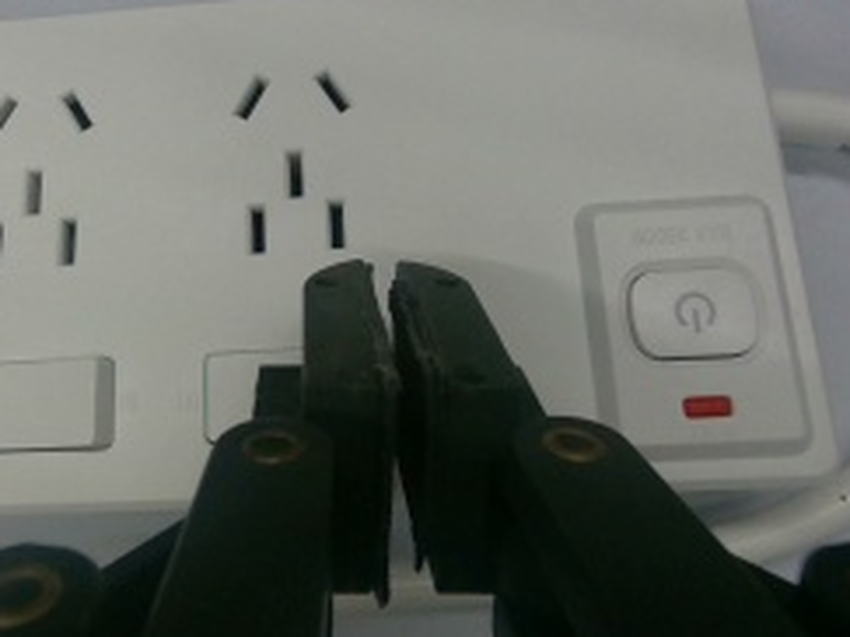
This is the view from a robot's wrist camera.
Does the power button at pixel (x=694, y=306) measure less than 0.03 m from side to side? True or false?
true

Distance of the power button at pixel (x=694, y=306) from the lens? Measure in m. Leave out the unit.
0.11

